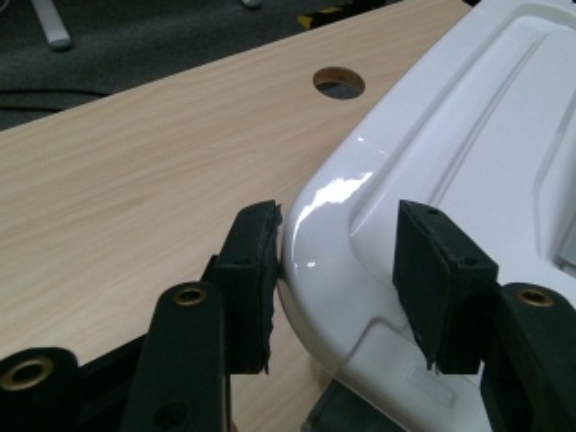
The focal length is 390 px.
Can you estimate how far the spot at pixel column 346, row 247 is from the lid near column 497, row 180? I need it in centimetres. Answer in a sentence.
That's roughly 6.6 centimeters.
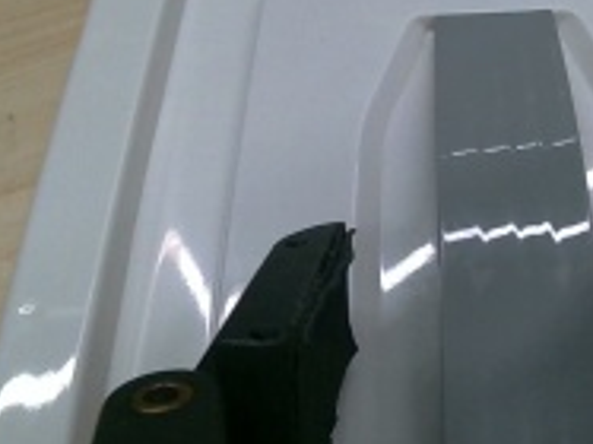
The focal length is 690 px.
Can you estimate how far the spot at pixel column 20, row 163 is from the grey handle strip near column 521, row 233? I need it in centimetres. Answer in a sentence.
That's roughly 10.5 centimeters.
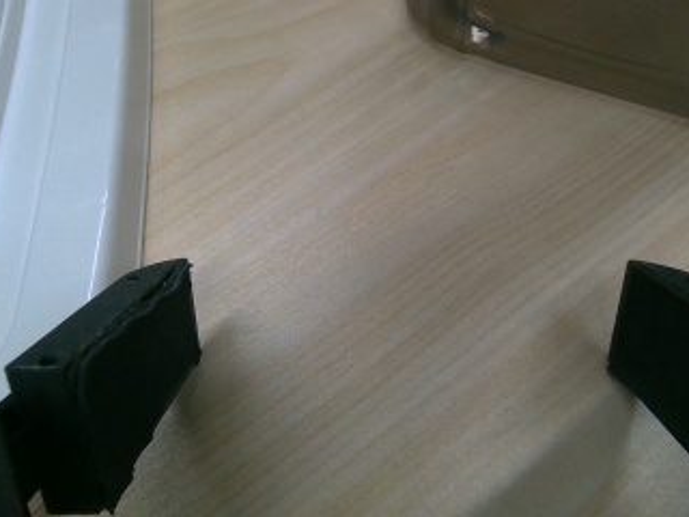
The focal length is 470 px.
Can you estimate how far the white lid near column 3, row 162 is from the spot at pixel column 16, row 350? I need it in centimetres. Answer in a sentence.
That's roughly 5.4 centimeters.
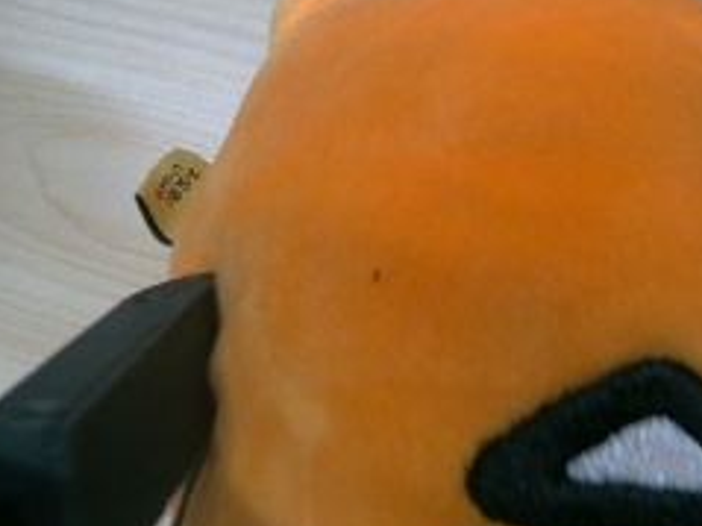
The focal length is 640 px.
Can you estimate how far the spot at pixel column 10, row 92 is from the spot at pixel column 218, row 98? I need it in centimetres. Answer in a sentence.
That's roughly 5.6 centimeters.
